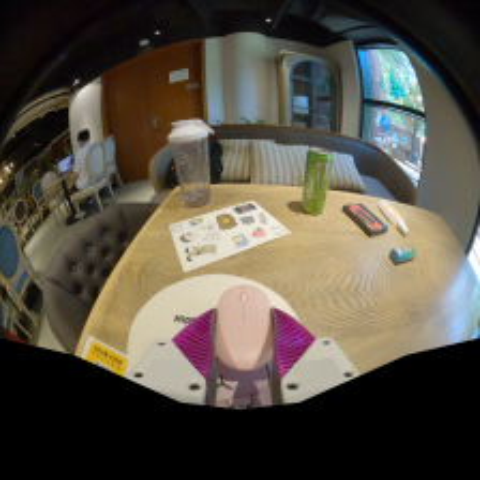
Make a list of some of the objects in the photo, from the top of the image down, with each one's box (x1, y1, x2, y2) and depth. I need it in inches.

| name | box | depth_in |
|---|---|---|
| clear plastic shaker bottle | [167, 120, 212, 208] | 13.5 |
| striped pillow | [219, 139, 251, 182] | 48.1 |
| striped pillow | [251, 141, 366, 193] | 42.1 |
| green beverage can | [302, 148, 332, 214] | 13.4 |
| white marker pen | [379, 199, 407, 236] | 16.7 |
| sticker sheet | [169, 201, 291, 272] | 14.1 |
| black red rectangular case | [343, 204, 388, 236] | 15.0 |
| white round mouse pad | [126, 274, 298, 366] | 9.3 |

